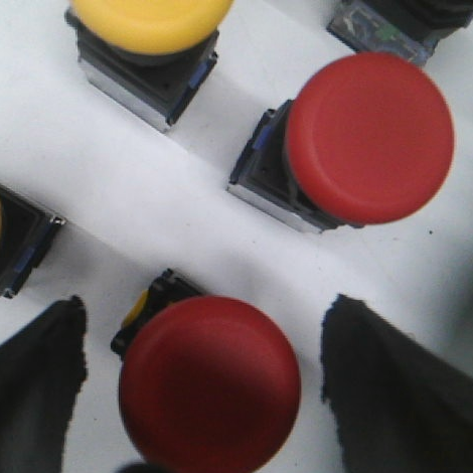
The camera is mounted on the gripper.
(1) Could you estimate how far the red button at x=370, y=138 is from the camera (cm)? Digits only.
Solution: 11.2
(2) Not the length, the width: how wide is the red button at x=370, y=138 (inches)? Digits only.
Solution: 1.5
